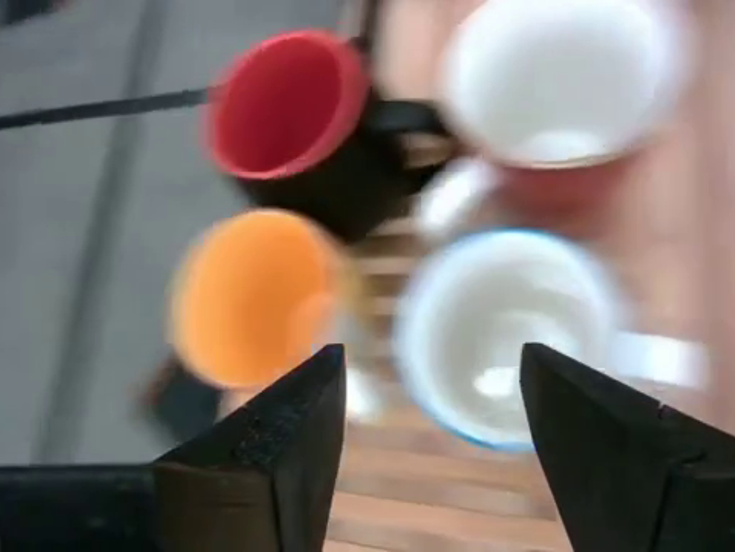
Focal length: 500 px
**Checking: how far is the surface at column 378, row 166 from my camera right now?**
Approximately 0.279 metres.

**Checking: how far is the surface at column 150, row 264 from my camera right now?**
Approximately 1.488 metres.

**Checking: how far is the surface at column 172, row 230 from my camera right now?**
Approximately 1.499 metres.

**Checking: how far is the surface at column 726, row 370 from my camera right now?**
Approximately 0.398 metres.

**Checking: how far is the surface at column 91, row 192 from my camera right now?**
Approximately 1.652 metres.

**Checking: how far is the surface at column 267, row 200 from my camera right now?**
Approximately 0.270 metres.

